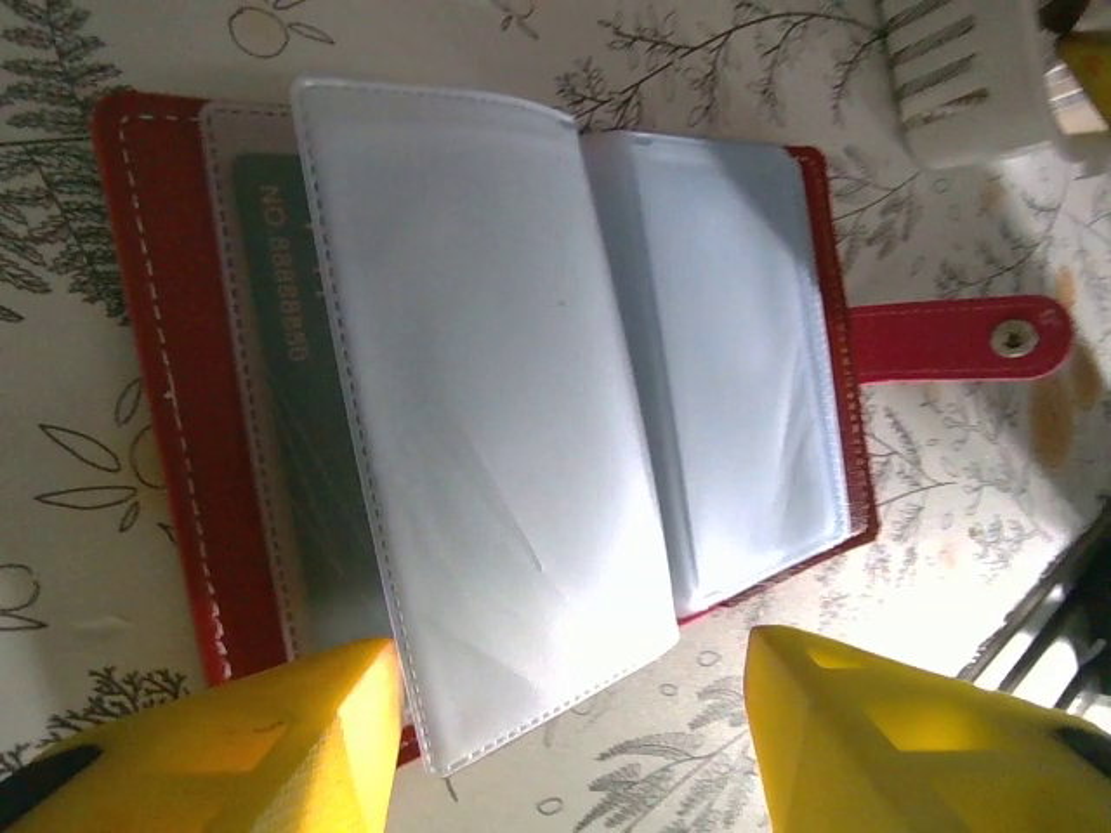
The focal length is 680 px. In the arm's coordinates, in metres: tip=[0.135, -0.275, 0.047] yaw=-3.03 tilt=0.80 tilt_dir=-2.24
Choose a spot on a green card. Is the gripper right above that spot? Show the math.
Green card: pixel (304, 400)
Spot straight below the gripper: (509, 640)
Offset right in the image ≈ -0.030 m
Offset up in the image ≈ 0.039 m
Image right, in the arm's axes = (cos(yaw), sin(yaw)) = (cos(-3.03), sin(-3.03)) = (-0.994, -0.111)
Image up, in the arm's axes = (-sin(yaw), cos(yaw)) = (0.111, -0.994)
Move = offset right · image right + offset up · image up = -0.030 · (-0.994, -0.111) + 0.039 · (0.111, -0.994) = (0.034, -0.035) m
Goal = tip + move = (0.135, -0.275) + (0.034, -0.035) = (0.169, -0.310) m
Length of the move = √(0.034² + (-0.035)²) = 0.049 m
Lined up (within 0.02 m)? 0.049 ≥ 0.02, so no
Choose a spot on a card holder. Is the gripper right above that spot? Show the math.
Card holder: pixel (183, 452)
Spot straight below the gripper: (509, 640)
Offset right in the image ≈ -0.046 m
Offset up in the image ≈ 0.030 m
Image right, in the arm's axes = (cos(yaw), sin(yaw)) = (cos(-3.03), sin(-3.03)) = (-0.994, -0.111)
Image up, in the arm's axes = (-sin(yaw), cos(yaw)) = (0.111, -0.994)
Move = offset right · image right + offset up · image up = -0.046 · (-0.994, -0.111) + 0.030 · (0.111, -0.994) = (0.049, -0.025) m
Goal = tip + move = (0.135, -0.275) + (0.049, -0.025) = (0.184, -0.300) m
Length of the move = √(0.049² + (-0.025)²) = 0.055 m
Lined up (within 0.02 m)? 0.055 ≥ 0.02, so no
